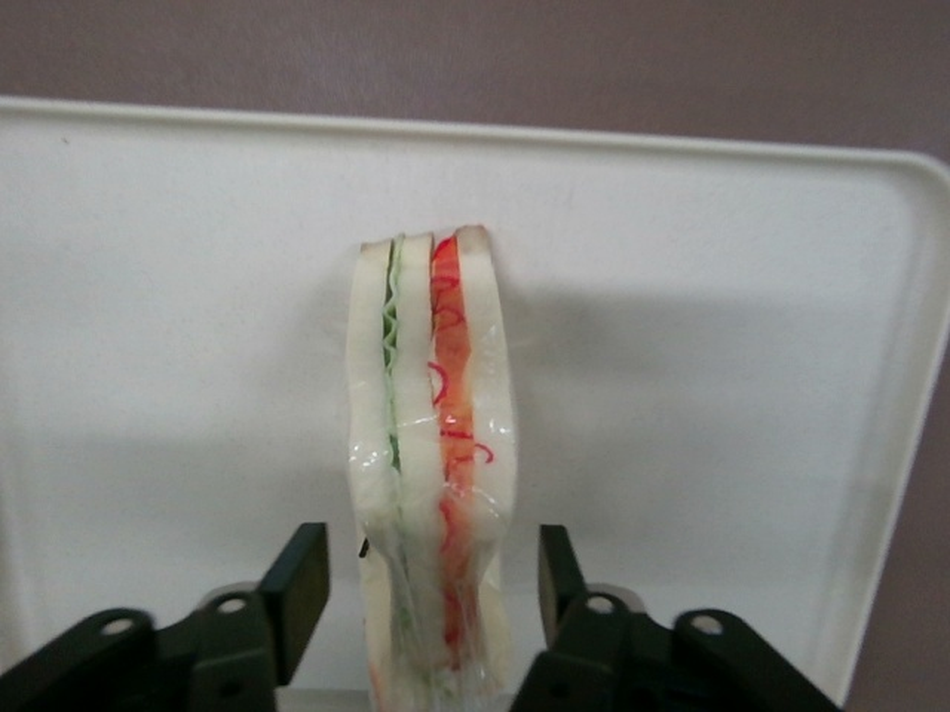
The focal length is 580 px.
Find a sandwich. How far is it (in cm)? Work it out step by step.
Position in the image: (432, 447)
Edge pixels: (347, 470), (517, 468)
Apparent size = √((517 − 347)² + (470 − 468)²) = 170 px
True size ≈ 4.5 cm
Distance = focal length × true size ÷ apparent size = 580 × 4.5 ÷ 170 = 15.4 cm
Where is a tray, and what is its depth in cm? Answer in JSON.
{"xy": [180, 295], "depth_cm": 21.5}
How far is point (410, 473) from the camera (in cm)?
15.0
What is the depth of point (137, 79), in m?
0.196
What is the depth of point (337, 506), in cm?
24.0
